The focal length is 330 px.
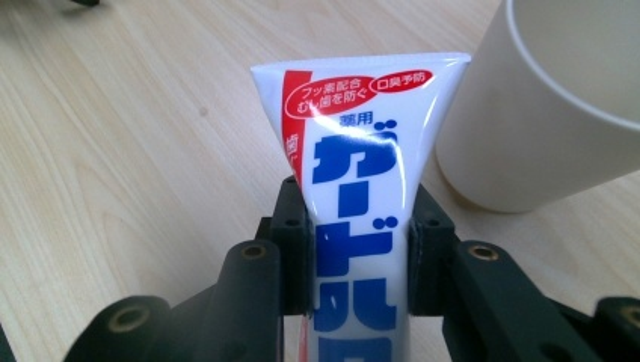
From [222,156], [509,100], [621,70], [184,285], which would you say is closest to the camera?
[509,100]

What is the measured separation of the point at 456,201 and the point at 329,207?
12.0cm

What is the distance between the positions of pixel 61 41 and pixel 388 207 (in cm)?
28.1

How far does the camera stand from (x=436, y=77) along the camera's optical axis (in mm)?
80

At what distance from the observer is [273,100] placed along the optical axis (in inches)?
3.43

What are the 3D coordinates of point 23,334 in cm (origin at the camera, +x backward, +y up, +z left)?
(-17.0, -8.0, 15.4)

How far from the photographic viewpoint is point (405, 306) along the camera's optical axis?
0.081 m

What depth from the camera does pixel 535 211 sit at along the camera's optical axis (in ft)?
0.567

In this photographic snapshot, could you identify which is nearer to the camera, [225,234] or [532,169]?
[532,169]

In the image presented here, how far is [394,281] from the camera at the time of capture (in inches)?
3.15

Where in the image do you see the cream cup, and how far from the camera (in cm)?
[557, 97], 8.7 cm

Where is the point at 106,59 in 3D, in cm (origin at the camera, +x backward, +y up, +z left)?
(-23.0, 8.6, 15.0)

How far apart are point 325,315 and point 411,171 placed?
1.64 inches

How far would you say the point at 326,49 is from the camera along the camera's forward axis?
217 millimetres

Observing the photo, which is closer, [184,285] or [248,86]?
[184,285]

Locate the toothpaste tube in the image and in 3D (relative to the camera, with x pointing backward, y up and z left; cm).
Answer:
(360, 181), at (-8.1, 0.0, -1.0)

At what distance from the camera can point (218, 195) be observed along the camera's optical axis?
0.619 feet

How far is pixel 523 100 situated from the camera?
3.87 inches
